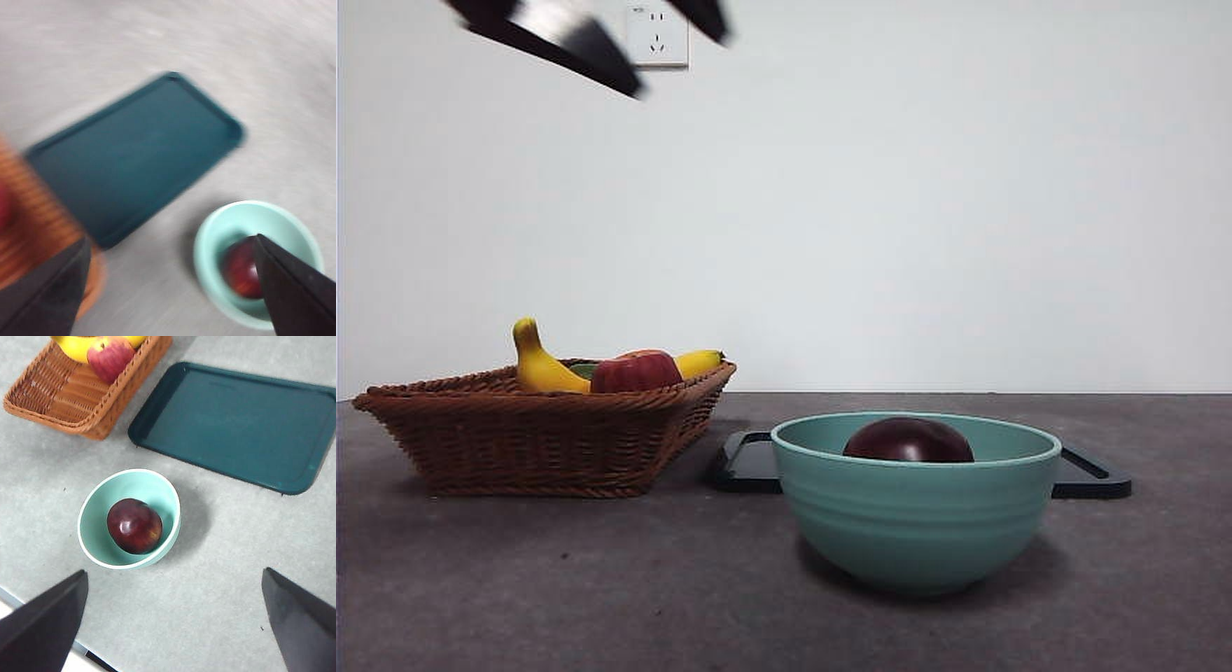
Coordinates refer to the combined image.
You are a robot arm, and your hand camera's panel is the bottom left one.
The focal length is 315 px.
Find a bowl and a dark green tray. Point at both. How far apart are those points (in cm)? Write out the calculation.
Bowl: at (96, 505), depth ~ 38.9 cm
Dark green tray: at (239, 423), depth ~ 42.7 cm
Gap in the image plane ~ 21.5 cm
Depth gap = 42.7 - 38.9 = 3.8 cm
Total distance = sqrt(gap in the image plane**2 + depth gap**2) = sqrt(21.5**2 + 3.8**2) = 21.8 cm
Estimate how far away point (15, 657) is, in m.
0.08
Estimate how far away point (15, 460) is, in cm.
51.7
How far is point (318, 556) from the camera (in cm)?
32.9
